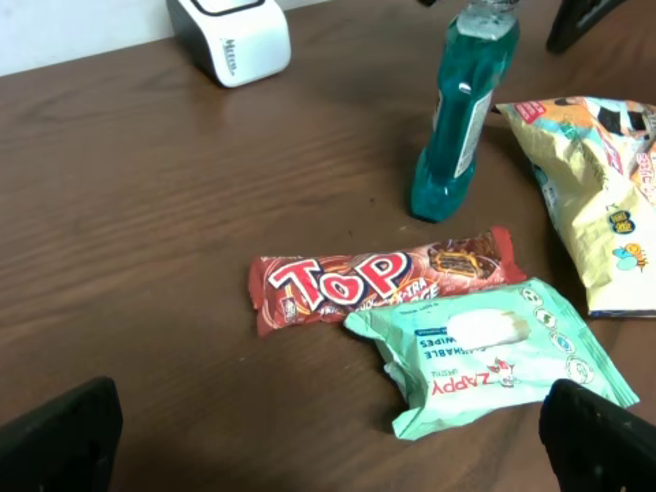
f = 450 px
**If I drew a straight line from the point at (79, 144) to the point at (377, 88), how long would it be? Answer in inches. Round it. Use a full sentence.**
In the real scene, the point at (79, 144) and the point at (377, 88) are separated by 11 in, point to point.

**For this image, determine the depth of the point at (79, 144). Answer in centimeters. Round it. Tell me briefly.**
The point at (79, 144) sits 38 cm from the camera.

